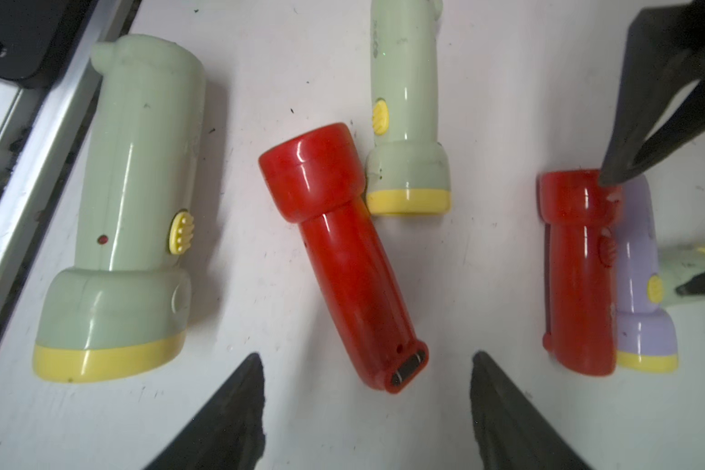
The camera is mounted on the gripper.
Gripper vs the red flashlight near x=312, y=168 in the camera picture: move up or move down to point straight at it? Tell me briefly. Direction: up.
Please estimate how far the red flashlight near x=312, y=168 lies ahead of the gripper tips along its pointing axis. Give it in cm. Tell me briefly. Approximately 5.7 centimetres.
Left or right of the gripper: the red flashlight near x=312, y=168? Answer in a sentence. It's left for the red flashlight near x=312, y=168.
